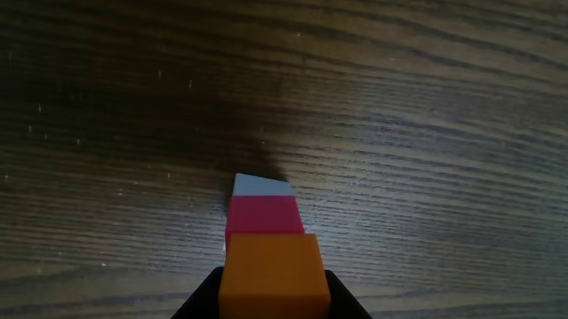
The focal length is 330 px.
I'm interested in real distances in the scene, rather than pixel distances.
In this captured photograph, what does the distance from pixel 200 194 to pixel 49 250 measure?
0.268 feet

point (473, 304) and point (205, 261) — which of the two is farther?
point (473, 304)

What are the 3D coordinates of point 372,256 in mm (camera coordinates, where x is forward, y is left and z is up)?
(171, -46, -51)

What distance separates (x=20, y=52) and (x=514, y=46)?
0.682 feet

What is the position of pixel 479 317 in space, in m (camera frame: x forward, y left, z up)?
(0.190, -0.114, -0.092)

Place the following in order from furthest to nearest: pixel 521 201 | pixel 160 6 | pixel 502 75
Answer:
pixel 521 201 > pixel 502 75 > pixel 160 6

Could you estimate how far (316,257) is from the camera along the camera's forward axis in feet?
0.286

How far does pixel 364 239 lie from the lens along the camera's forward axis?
16.7cm

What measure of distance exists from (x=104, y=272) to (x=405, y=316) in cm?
16.6

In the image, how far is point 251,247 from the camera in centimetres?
9.0

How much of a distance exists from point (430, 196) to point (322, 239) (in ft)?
0.189

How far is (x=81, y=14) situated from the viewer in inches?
4.93

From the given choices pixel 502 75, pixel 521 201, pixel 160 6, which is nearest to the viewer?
pixel 160 6

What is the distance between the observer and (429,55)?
0.143m

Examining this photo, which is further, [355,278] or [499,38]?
[355,278]

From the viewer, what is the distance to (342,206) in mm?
161

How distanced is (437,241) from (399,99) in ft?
0.260

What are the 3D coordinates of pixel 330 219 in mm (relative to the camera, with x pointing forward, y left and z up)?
(162, -23, -30)

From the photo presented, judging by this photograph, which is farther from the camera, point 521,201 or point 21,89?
point 521,201

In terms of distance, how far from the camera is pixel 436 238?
17.1cm

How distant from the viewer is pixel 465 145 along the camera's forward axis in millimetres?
157

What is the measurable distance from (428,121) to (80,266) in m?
0.184

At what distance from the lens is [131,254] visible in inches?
6.20
